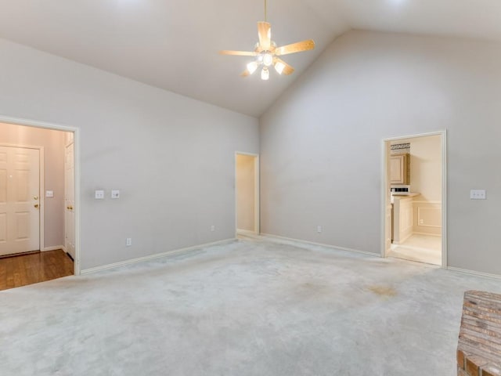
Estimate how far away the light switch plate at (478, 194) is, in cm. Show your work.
Endpoints: (470, 194), (485, 194)
True span ≈ 22.4 cm
Span in pixels = 485 − 470 = 15 px
Focal length ≈ 250 px
Distance from the camera = focal length × true span / span in pixels = 250 × 22.4 / 15 = 373.3 cm
